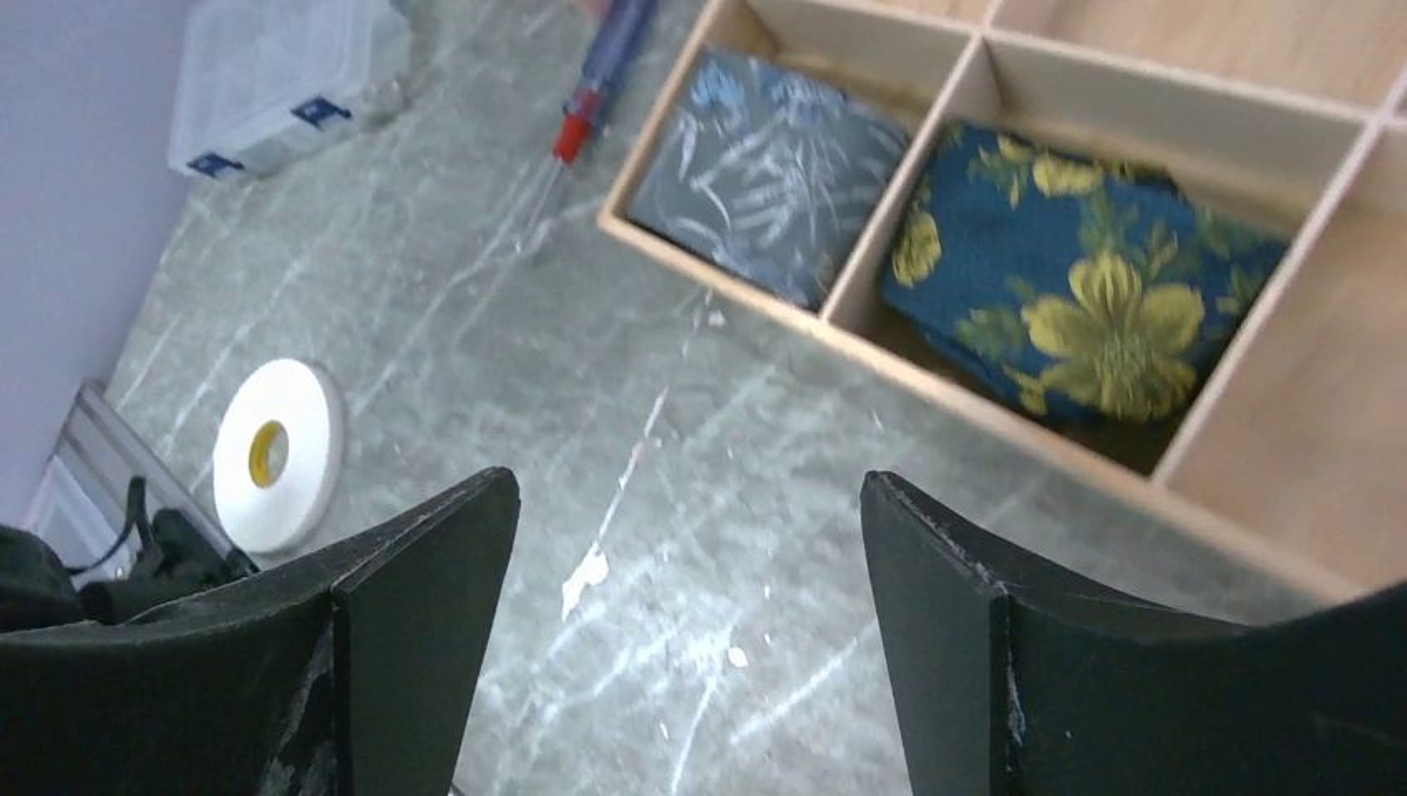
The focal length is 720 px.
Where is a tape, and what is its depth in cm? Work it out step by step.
Pixel: (286, 407)
Opposite edges: (245, 551), (307, 365)
Span in the image = sqrt((307 - 245)^2 + (551 - 365)^2) = 196 px
Real span ≈ 12.1 cm
Depth = focal length * real span / span in the image = 720 * 12.1 / 196 = 44.4 cm
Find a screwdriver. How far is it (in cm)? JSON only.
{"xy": [613, 50], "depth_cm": 36.1}
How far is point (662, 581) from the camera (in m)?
0.309
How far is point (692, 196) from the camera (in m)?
0.261
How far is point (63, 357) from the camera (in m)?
0.579
